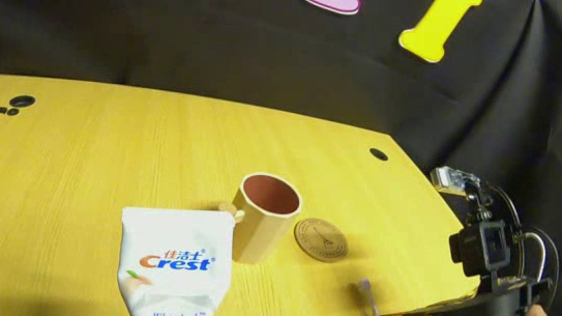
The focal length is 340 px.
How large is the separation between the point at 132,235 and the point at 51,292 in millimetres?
236

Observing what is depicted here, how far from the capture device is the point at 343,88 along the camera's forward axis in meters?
0.785

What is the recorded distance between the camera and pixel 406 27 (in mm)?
685

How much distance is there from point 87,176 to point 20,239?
15.5 cm

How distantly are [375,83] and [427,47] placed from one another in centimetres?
18.5

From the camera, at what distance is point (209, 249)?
133 mm

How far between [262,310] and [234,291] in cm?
4.2

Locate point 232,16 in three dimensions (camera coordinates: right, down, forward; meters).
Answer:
(-0.074, -0.309, 0.581)

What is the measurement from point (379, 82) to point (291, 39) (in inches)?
10.52

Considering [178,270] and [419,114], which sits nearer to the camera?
[178,270]

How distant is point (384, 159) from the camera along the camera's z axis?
0.833m

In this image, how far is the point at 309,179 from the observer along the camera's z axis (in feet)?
2.037

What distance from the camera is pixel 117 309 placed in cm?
27.2

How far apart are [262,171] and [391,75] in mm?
456

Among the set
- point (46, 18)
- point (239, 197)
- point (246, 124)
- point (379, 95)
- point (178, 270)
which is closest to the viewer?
point (178, 270)

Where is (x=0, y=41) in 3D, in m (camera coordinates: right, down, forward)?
(-0.519, -0.285, 0.440)

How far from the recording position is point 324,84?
76.4 cm

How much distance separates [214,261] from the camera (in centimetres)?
13.1

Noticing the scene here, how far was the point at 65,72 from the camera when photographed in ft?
1.829

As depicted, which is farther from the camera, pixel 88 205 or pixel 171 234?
pixel 88 205

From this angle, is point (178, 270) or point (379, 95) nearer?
point (178, 270)

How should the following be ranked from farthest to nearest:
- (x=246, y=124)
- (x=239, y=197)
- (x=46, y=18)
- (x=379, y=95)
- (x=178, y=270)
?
(x=379, y=95) → (x=246, y=124) → (x=46, y=18) → (x=239, y=197) → (x=178, y=270)

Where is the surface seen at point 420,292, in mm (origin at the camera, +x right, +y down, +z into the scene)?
(248, 233, 472)
